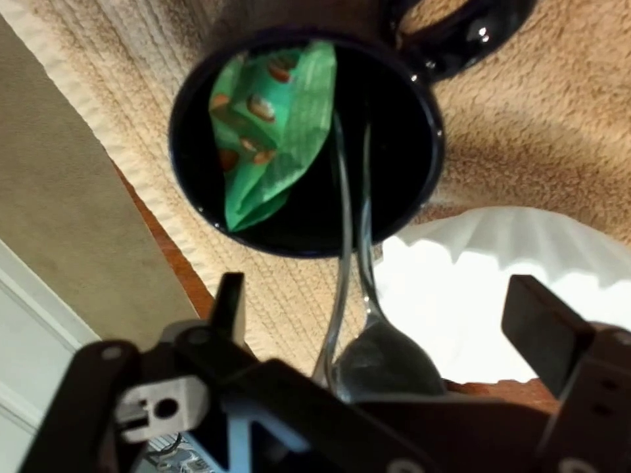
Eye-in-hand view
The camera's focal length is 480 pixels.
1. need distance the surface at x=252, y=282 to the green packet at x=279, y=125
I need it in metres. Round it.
0.19m
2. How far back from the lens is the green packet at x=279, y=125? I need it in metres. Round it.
0.15m
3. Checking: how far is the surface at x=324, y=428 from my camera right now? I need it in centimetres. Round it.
8cm
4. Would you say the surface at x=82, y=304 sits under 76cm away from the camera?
no
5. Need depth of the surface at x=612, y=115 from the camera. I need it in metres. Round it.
0.23m
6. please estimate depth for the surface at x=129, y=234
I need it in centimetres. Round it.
140cm
